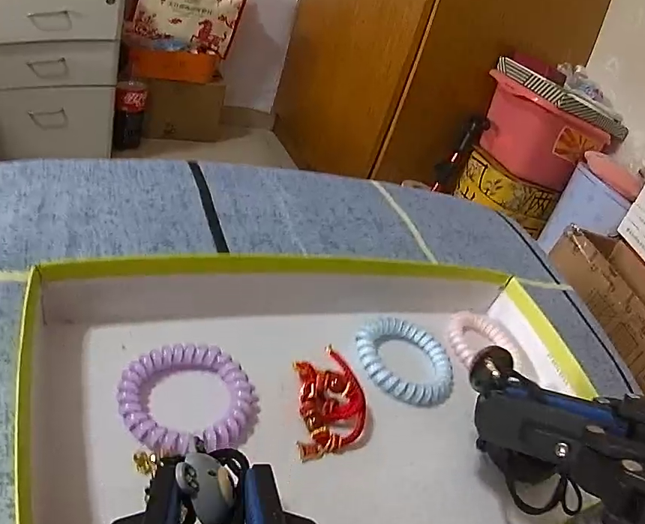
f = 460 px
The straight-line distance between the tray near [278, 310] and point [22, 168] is 203 mm.
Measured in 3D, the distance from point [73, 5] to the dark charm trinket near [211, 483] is 1190 mm.
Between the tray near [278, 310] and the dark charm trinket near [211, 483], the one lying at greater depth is the tray.
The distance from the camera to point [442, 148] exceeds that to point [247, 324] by 921 mm.
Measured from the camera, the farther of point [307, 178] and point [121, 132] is point [121, 132].
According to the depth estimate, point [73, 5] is 892 mm from the camera.
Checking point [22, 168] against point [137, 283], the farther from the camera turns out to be point [22, 168].
